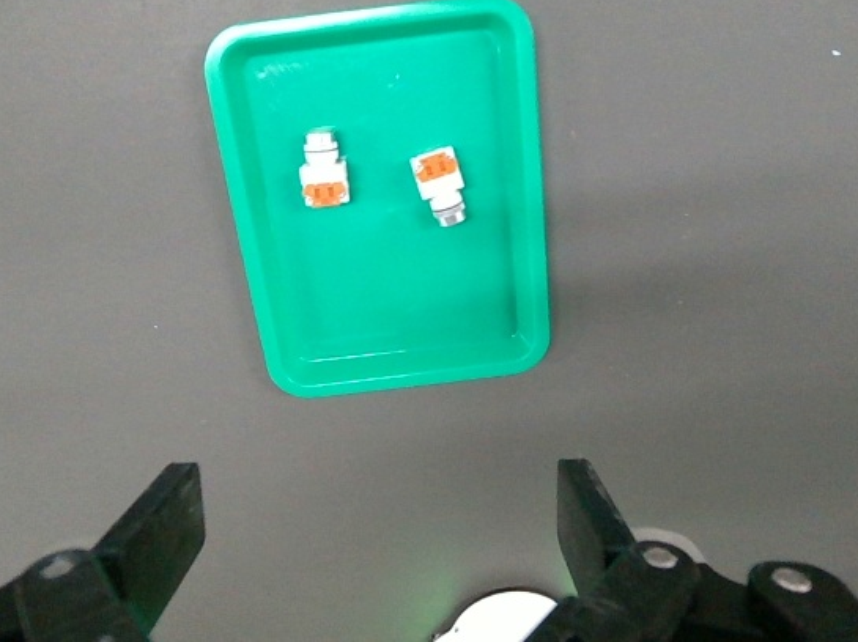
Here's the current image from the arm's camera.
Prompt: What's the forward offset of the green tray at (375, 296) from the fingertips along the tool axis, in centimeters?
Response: Close to 41.6 cm.

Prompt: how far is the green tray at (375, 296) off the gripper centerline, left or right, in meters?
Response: Maybe 0.033 m left.

